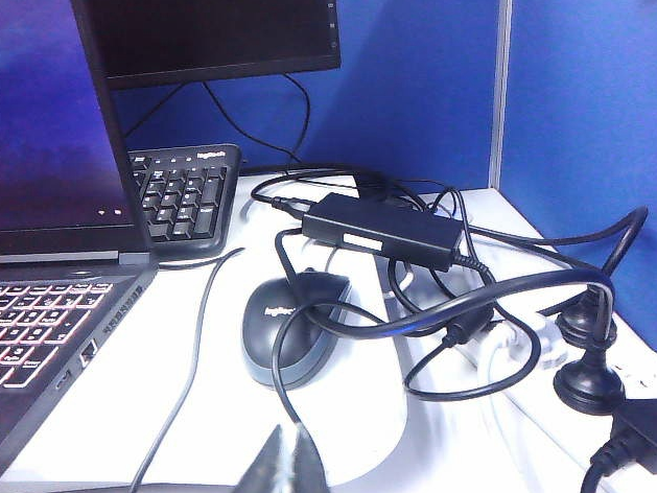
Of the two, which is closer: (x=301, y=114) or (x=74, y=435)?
(x=74, y=435)

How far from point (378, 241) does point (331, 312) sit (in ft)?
0.421

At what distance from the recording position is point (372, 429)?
23.4 centimetres

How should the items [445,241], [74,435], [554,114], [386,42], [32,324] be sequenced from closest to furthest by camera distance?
[74,435] → [32,324] → [445,241] → [554,114] → [386,42]

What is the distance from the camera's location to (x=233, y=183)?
0.472 meters

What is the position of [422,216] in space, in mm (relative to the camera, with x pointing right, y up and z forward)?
(83, 26, 416)

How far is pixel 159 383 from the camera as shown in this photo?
0.275 m

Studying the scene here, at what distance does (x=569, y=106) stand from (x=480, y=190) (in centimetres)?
23.2

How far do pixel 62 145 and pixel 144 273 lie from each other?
4.26 inches

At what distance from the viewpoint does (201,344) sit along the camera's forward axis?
0.305 metres

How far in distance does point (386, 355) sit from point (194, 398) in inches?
4.33

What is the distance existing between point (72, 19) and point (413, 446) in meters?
0.343

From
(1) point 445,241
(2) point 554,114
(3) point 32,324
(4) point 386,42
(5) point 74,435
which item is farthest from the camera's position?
(4) point 386,42

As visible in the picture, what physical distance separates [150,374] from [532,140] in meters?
0.459

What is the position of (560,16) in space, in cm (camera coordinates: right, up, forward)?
(21.6, 21.5, 44.2)

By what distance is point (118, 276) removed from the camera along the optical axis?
0.363 m

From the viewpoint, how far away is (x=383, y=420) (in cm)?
23.8

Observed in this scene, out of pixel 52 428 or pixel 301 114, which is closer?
pixel 52 428

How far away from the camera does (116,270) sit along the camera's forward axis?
0.371 m

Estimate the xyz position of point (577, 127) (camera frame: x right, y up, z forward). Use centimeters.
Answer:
(22.4, 10.7, 42.8)

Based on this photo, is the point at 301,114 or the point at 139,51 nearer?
the point at 139,51

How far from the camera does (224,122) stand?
62.7 centimetres

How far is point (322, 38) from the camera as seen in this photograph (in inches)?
17.19
